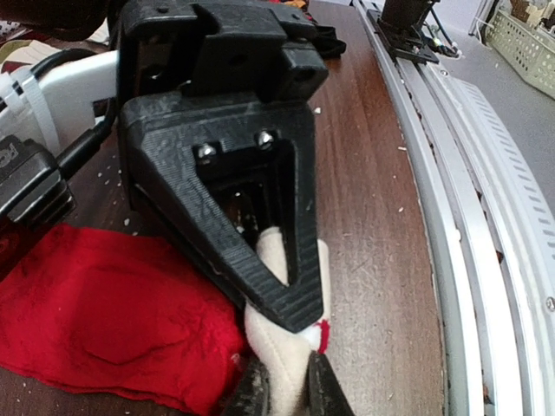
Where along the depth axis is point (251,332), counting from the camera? Roughly 8.7 centimeters from the viewpoint.
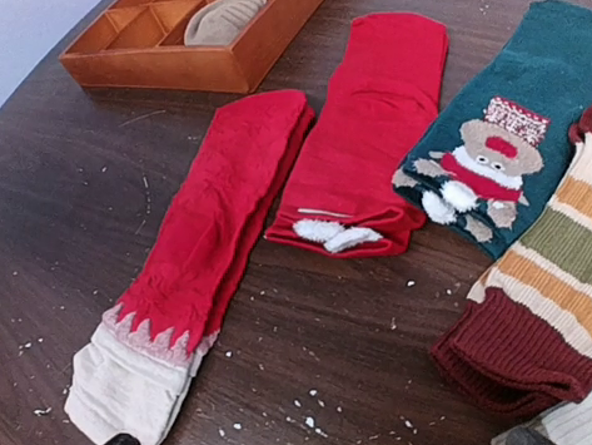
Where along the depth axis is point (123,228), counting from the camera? Roughly 30.9 centimeters from the viewpoint.
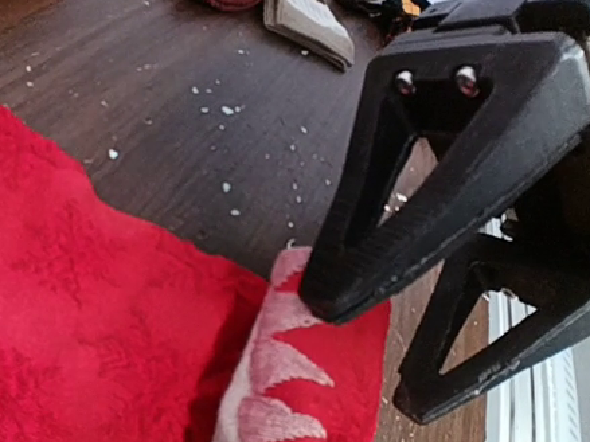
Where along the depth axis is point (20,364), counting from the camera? Roughly 7.2 centimeters from the viewpoint.
